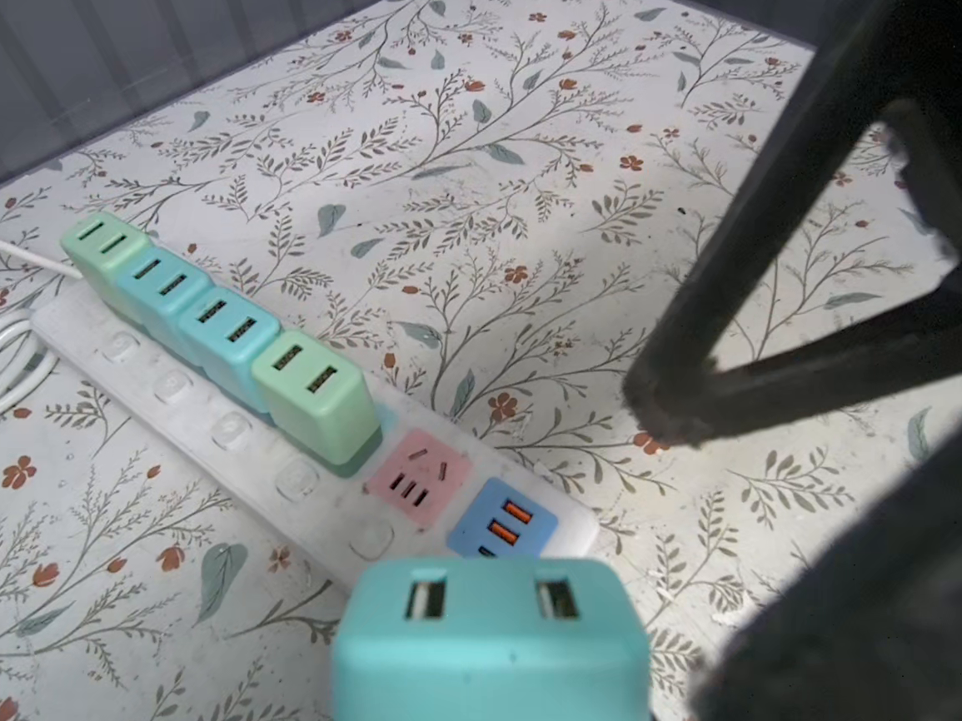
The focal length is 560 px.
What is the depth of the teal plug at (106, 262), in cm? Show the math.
Physical span ≈ 3.1 cm
Opposite edges: (88, 281), (140, 229)
Span in the image = √((140 - 88)² + (281 - 229)²) = 74 px
Distance = focal length × physical span / span in the image = 560 × 3.1 / 74 = 23.5 cm
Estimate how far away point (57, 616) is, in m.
0.243
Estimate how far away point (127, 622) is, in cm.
24.1
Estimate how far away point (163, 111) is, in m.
0.450
